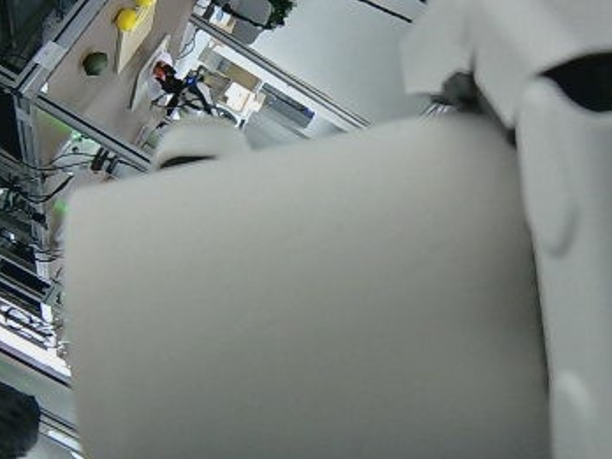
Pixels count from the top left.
camera-nearest of point (528, 108) and point (495, 143) ... point (528, 108)
the white cup seen at (308, 342) range from camera ... 9.8 cm
camera-to-point (417, 340) distance ... 9.7 cm
